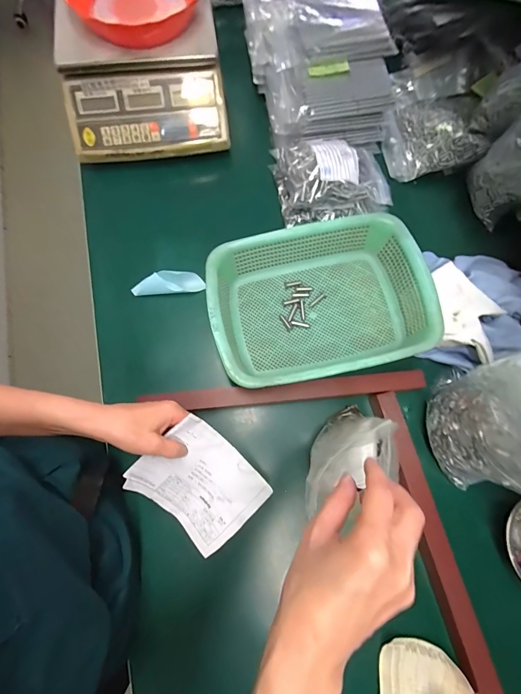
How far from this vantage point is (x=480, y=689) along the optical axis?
37.6 centimetres

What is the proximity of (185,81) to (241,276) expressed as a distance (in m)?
0.335

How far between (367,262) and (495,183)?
23.2cm

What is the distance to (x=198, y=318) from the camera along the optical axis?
0.520 metres

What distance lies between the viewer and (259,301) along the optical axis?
524 mm

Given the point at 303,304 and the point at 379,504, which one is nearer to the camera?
the point at 379,504

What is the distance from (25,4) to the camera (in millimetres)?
1776

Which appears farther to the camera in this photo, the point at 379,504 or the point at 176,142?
the point at 176,142

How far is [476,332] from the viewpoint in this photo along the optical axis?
425 mm

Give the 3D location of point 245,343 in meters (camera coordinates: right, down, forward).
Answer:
(-0.023, -0.006, 0.507)

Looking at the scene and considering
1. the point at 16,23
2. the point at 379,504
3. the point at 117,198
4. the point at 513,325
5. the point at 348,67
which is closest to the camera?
the point at 379,504

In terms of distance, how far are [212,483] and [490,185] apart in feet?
2.015

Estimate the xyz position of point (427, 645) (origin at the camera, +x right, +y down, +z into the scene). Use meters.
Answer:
(0.207, 0.370, 0.400)

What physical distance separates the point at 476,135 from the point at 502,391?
463 millimetres

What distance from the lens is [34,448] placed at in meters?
0.331

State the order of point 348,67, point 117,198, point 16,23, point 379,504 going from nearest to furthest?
point 379,504, point 348,67, point 117,198, point 16,23

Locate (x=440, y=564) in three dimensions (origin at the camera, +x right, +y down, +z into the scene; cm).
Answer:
(26.9, 32.7, 48.5)

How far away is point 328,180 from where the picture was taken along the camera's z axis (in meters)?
0.483

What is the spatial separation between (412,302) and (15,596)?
0.498m

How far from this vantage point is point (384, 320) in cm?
50.1

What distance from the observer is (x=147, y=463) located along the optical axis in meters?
0.362

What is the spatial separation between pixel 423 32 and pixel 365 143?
255mm

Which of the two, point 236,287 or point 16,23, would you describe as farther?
point 16,23
